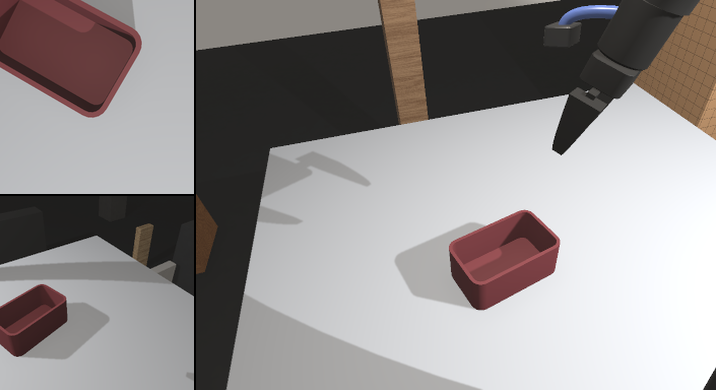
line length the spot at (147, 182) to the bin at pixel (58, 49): 210 millimeters
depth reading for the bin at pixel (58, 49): 386 millimeters
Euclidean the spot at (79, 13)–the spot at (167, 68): 131 millimeters
